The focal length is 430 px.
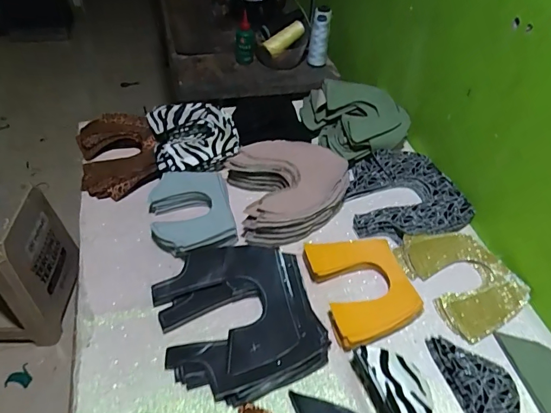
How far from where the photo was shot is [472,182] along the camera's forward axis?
68.6cm

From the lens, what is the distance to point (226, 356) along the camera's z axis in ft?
1.683

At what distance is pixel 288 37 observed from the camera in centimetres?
96.7

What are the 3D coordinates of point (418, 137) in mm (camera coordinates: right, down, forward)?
(273, -131, 824)

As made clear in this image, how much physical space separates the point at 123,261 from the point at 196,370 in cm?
21.1

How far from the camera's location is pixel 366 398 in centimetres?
50.6

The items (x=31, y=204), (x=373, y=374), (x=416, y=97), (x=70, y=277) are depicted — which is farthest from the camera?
(x=70, y=277)

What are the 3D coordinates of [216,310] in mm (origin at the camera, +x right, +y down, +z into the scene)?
(-78, 137, 568)

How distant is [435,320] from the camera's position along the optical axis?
1.884 feet

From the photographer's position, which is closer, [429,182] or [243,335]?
[243,335]

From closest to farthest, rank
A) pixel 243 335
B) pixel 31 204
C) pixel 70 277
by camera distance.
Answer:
pixel 243 335 → pixel 31 204 → pixel 70 277

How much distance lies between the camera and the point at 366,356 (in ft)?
1.595

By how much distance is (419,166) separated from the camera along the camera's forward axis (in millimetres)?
750

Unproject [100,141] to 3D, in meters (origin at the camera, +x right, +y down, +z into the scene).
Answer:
(-0.312, -0.115, 0.769)

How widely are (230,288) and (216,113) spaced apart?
14.01 inches

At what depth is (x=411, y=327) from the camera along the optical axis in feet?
1.876

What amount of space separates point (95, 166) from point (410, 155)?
539 millimetres

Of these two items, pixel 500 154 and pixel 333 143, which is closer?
pixel 500 154

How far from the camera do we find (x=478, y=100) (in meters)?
0.646

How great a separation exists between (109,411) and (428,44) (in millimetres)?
739

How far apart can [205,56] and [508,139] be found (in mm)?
688

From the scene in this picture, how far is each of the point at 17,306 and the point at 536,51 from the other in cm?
123.5

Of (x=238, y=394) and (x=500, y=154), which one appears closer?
(x=238, y=394)
